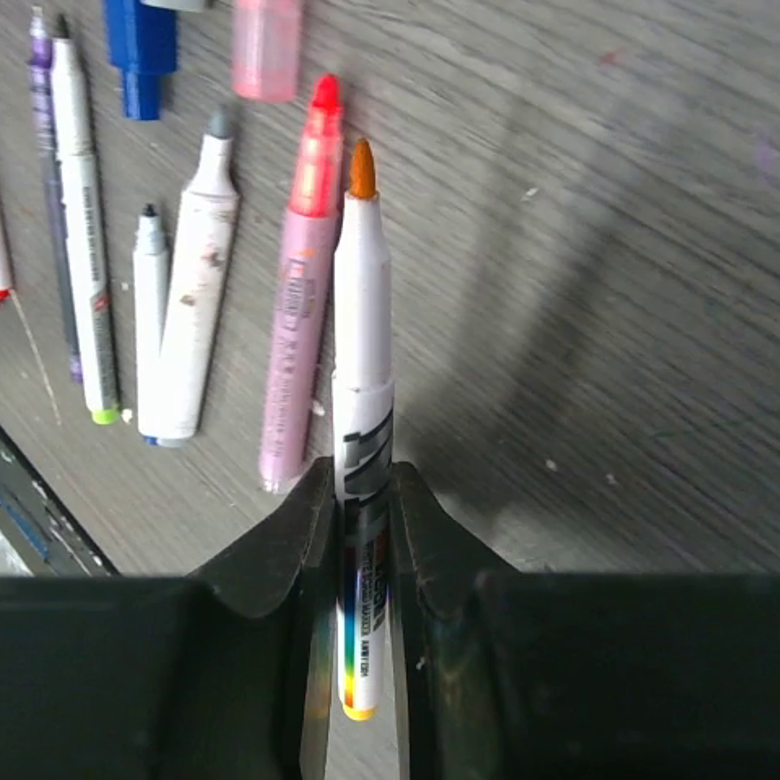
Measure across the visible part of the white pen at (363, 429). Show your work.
Actual size ≈ 1.0 cm
Endpoints: (333, 429), (392, 429)
Size in the image = 392 - 333 = 59 px
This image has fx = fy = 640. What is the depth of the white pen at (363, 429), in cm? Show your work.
Distance = focal length · actual size / size in the image = 640 · 1.0 / 59 = 10.8 cm
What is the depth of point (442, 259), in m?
0.122
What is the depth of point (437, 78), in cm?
10.9
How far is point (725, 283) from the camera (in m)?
0.092
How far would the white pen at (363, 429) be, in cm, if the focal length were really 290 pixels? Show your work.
Distance = focal length · actual size / size in the image = 290 · 1.0 / 59 = 4.9 cm
